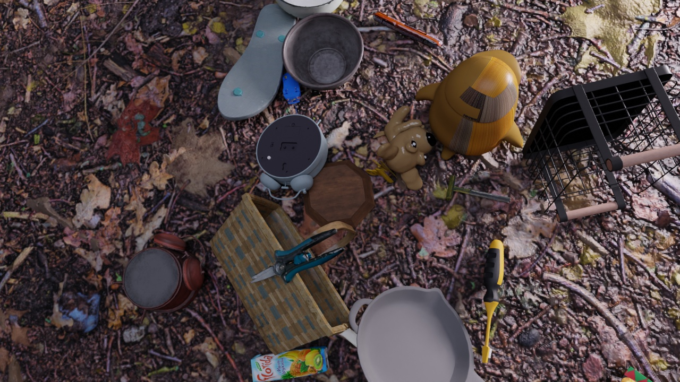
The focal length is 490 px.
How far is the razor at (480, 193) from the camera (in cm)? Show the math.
Edges: (446, 192), (509, 198)
Actual size parallel to the image plane ≈ 10.8 cm
Apparent size = sqrt((509 - 446)^2 + (198 - 192)^2) = 63 px
Depth = focal length * actual size / apparent size = 490 * 10.8 / 63 = 84.0 cm
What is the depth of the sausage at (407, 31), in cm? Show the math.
Edges: (373, 15), (440, 46)
Actual size parallel to the image plane ≈ 13.8 cm
Apparent size = sqrt((440 - 373)^2 + (46 - 15)^2) = 74 px
Depth = focal length * actual size / apparent size = 490 * 13.8 / 74 = 91.4 cm
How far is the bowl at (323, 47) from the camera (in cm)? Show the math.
Edges: (282, 51), (363, 51)
Actual size parallel to the image plane ≈ 14.8 cm
Apparent size = 363 - 282 = 81 px
Depth = focal length * actual size / apparent size = 490 * 14.8 / 81 = 89.5 cm
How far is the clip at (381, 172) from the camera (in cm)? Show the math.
Edges: (365, 170), (393, 182)
Actual size parallel to the image plane ≈ 5.4 cm
Apparent size = sqrt((393 - 365)^2 + (182 - 170)^2) = 30 px
Depth = focal length * actual size / apparent size = 490 * 5.4 / 30 = 88.2 cm
